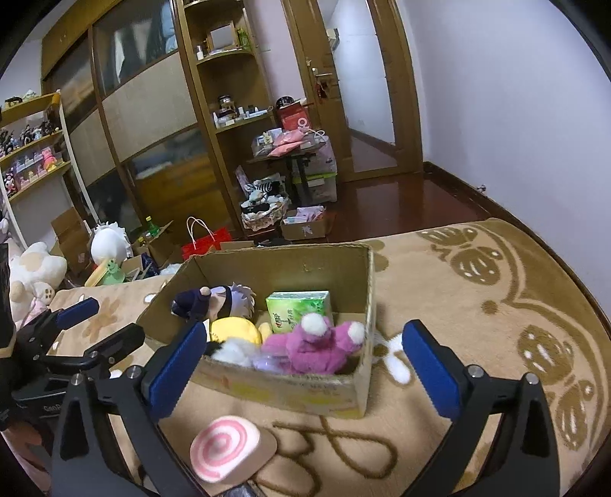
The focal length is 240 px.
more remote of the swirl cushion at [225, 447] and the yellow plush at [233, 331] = yellow plush
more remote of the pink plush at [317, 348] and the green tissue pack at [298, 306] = green tissue pack
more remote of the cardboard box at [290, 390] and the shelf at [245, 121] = shelf
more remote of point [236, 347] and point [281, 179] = point [281, 179]
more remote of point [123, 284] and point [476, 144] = point [476, 144]
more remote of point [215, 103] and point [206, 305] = point [215, 103]
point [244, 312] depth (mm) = 293
